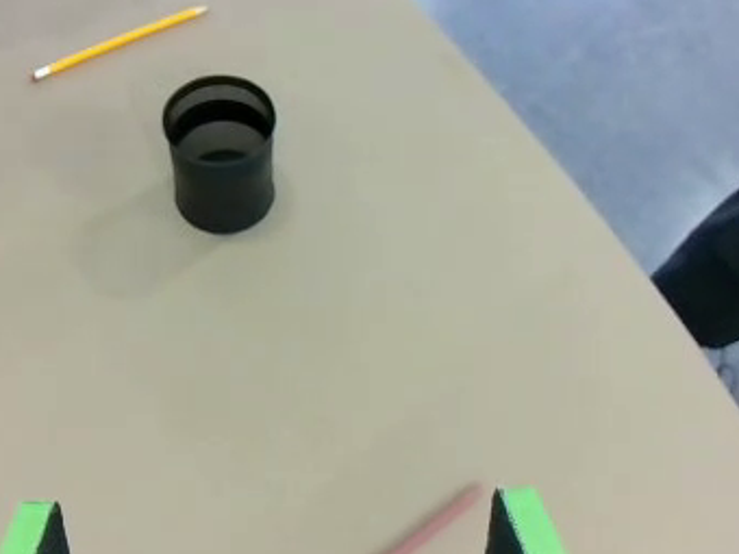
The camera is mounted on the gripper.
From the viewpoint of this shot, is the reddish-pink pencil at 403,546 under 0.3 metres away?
Nope.
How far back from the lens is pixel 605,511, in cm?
I'd estimate 55.4 centimetres.
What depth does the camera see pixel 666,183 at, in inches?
About 75.4 inches from the camera.
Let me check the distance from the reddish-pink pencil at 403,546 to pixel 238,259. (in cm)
Roughly 25.3 centimetres in a straight line.
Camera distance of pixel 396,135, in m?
0.684 metres, roughly.
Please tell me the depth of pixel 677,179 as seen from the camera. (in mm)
I'd say 1925 millimetres.
